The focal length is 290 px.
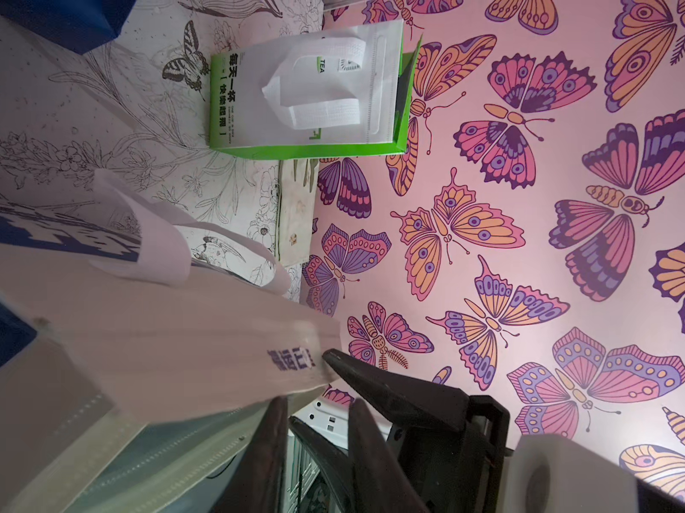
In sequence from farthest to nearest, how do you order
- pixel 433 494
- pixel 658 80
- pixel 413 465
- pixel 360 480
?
pixel 658 80 → pixel 413 465 → pixel 433 494 → pixel 360 480

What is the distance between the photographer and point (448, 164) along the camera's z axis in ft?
2.022

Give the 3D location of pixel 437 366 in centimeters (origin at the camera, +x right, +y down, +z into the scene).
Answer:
(20.5, 22.7, 65.3)

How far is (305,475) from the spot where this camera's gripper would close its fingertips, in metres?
0.847

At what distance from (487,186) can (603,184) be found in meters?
0.174

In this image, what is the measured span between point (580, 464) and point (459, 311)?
22.00 inches

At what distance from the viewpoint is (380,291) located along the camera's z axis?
2.274ft

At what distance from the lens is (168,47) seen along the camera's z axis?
1.111 ft

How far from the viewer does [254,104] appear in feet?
1.198

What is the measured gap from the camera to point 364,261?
70.3cm

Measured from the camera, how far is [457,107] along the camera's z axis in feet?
1.974

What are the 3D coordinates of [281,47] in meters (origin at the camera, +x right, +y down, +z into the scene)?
(-0.076, -0.242, 0.347)

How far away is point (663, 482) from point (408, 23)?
0.914 m

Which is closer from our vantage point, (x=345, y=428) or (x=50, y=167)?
(x=50, y=167)

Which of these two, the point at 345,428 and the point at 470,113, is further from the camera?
the point at 470,113

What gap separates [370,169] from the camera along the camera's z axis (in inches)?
26.86

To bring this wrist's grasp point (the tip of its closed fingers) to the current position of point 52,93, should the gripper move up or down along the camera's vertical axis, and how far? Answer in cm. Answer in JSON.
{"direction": "up", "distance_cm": 19.1}

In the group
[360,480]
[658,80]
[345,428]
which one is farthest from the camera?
[658,80]

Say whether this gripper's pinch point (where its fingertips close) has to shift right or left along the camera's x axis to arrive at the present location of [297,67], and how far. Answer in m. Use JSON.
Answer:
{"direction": "left", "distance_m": 0.046}

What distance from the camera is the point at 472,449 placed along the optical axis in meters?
0.153

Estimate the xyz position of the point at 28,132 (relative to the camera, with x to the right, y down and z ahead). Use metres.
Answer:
(-0.280, -0.104, 0.233)

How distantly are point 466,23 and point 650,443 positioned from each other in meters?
0.775

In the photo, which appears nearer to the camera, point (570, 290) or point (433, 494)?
point (433, 494)

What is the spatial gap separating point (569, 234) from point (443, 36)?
438 mm

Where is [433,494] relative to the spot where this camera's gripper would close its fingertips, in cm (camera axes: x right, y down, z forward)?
(5.1, 6.0, 5.0)

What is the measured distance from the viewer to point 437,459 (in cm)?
15.6

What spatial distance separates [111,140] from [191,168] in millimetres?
104
